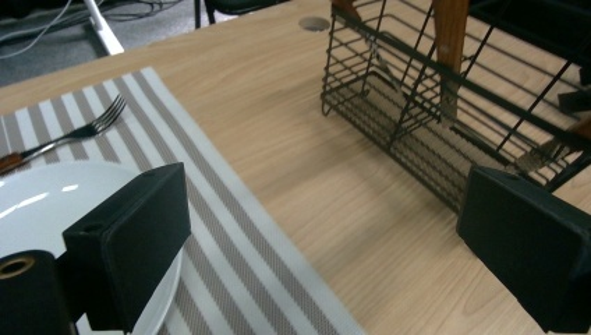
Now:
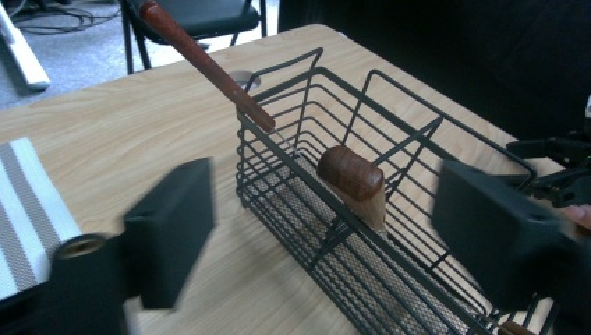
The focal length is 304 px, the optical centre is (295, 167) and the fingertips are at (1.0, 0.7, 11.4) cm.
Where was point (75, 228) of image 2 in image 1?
[195, 125]
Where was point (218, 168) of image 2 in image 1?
[301, 87]
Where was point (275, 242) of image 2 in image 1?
[354, 139]
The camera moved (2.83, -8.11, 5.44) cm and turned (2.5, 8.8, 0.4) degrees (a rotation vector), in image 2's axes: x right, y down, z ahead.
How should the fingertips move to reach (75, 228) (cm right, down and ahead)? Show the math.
Match in image 1: (195, 125)
Lens distortion: small
Without the rotation = (195, 125) rotated by (-2.5, -8.8, -0.4) degrees = (140, 137)
Parallax in y = 137 - 228 = -91 px
Pixels from centre = 137 - 167 = -30 px
Depth = (focal length * move down - pixels from centre * move ahead) / parallax = (304 * (-8.11) - (-30) * 5.44) / (-91) = (-2465.44 - (-163.2)) / (-91) = -2302.24 / (-91) = 25.3 cm
Right of the camera: about -18.5 cm
Down from the camera: about 5.1 cm
From the fingertips = (right, down, depth) - fingertips = (-18.5, 5.1, 25.3) - (1.0, 0.7, 11.4) = (-19.5, 4.4, 13.9) cm
Between the fingers? no
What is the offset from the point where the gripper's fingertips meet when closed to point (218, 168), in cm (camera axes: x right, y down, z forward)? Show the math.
Match in image 1: (301, 87)
Lens distortion: small
Without the rotation = (301, 87) rotated by (-2.5, -8.8, -0.4) degrees = (254, 101)
Parallax in y = 101 - 168 = -67 px
Pixels from centre = 101 - 167 = -66 px
Depth = (focal length * move down - pixels from centre * move ahead) / parallax = (304 * (-8.11) - (-66) * 5.44) / (-67) = (-2465.44 - (-359.04)) / (-67) = -2106.4 / (-67) = 31.4 cm
Right of the camera: about -8.1 cm
Down from the camera: about 0.0 cm
From the fingertips = (right, down, depth) - fingertips = (-8.1, 0.0, 31.4) - (1.0, 0.7, 11.4) = (-9.1, -0.7, 20.0) cm
Between the fingers? no
